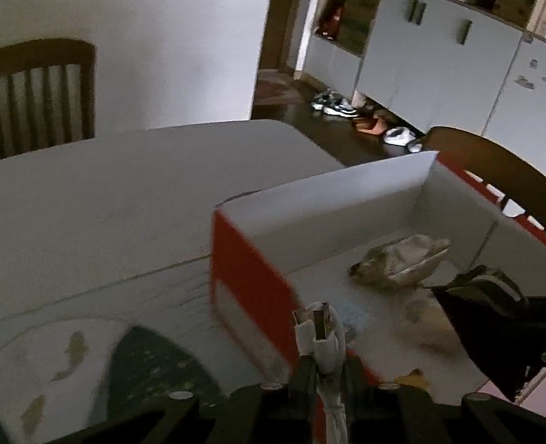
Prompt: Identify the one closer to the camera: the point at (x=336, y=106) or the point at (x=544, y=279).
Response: the point at (x=544, y=279)

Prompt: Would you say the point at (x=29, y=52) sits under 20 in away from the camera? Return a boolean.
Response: false

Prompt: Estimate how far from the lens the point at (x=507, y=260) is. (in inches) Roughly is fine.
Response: 15 in

